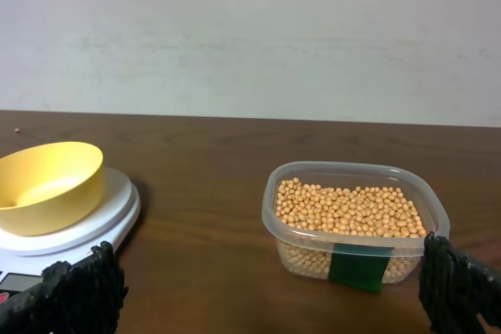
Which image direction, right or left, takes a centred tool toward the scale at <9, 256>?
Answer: left
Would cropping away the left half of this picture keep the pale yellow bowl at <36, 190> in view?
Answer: no
